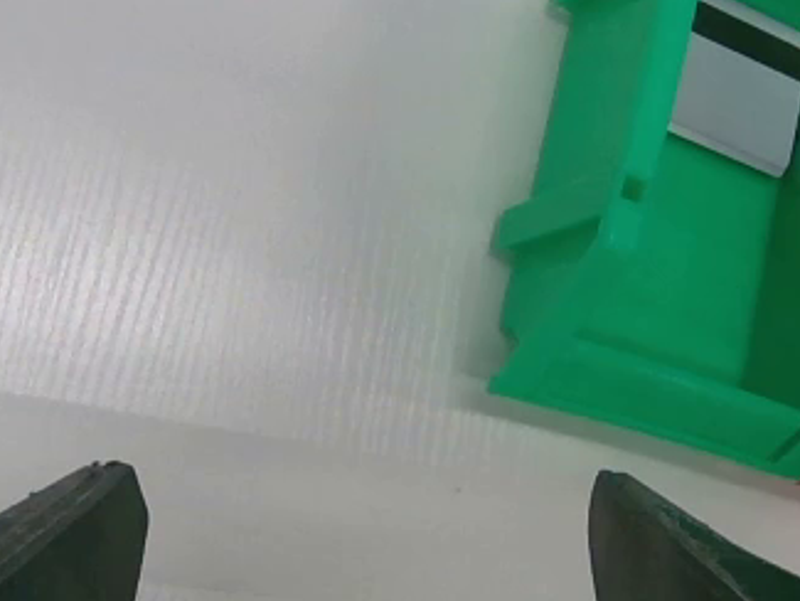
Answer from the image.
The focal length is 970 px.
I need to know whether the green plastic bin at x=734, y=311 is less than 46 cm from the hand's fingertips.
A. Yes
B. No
A
